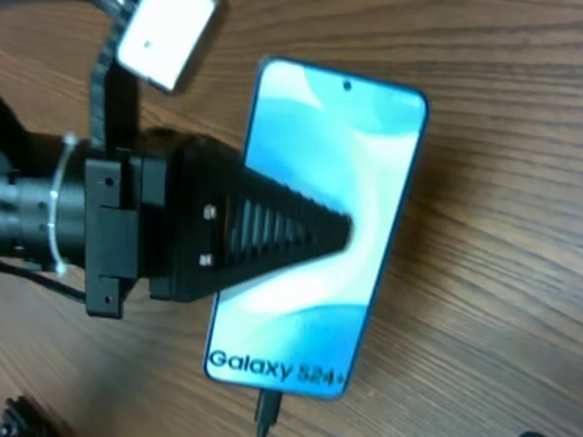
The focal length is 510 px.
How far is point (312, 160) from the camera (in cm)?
22.4
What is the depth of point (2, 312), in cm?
64.5
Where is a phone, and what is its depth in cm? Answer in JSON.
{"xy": [339, 122], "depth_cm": 21.9}
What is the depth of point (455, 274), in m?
0.310
